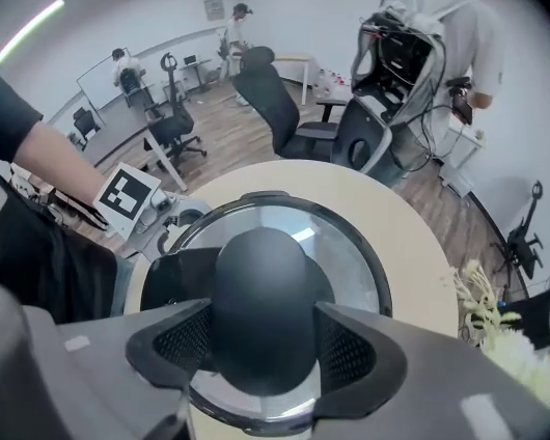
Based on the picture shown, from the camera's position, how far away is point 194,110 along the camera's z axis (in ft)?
8.156

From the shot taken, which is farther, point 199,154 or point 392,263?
point 199,154

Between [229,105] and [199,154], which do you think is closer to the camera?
[199,154]

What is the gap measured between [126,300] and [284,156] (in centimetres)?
122.8

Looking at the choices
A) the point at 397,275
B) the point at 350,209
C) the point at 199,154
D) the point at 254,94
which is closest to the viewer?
the point at 397,275

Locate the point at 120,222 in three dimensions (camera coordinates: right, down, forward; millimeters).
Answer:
(-190, 1, 143)

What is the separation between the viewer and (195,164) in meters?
1.690

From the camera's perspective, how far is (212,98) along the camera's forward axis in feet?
9.013

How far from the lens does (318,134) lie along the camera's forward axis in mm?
802

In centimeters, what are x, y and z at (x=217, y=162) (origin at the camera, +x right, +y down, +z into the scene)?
(-65.6, -67.4, 168.9)

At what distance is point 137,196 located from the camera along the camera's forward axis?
16.0 centimetres

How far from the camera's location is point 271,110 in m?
0.954

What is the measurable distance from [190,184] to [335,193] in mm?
1558

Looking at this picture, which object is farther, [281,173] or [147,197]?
[281,173]

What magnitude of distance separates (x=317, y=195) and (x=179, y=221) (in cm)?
38.3

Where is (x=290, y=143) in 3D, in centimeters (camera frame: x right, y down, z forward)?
(12.1, -58.7, 114.9)

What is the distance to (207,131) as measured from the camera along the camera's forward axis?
2048 millimetres

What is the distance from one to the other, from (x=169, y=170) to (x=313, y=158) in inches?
48.00

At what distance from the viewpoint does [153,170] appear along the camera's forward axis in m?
1.695

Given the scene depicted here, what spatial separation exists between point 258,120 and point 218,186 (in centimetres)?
211.9

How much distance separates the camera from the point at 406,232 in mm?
411

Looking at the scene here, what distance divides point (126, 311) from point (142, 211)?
1.262 feet

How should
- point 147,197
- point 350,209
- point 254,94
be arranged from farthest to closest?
point 254,94 > point 350,209 > point 147,197
